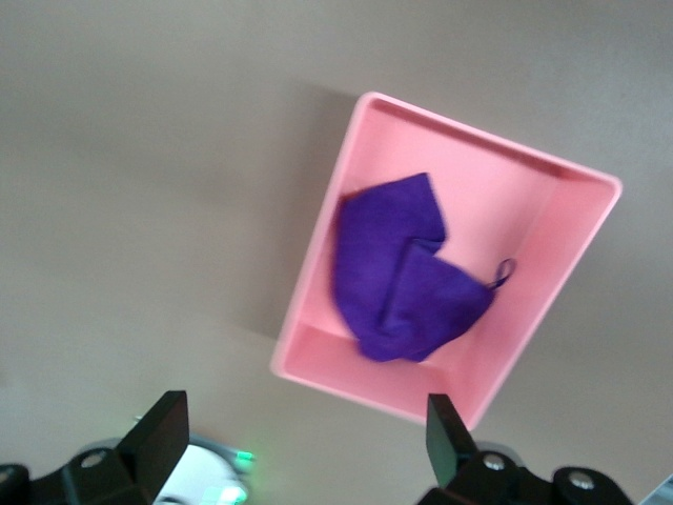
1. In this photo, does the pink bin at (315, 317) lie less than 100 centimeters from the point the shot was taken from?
Yep.
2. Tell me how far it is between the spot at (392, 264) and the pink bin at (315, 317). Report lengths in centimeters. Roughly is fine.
Around 14 centimeters.
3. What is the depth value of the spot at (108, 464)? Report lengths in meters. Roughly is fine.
Around 0.10 meters.
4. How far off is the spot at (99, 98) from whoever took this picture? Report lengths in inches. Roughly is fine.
Around 18 inches.
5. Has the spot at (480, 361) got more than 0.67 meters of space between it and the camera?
Nope.
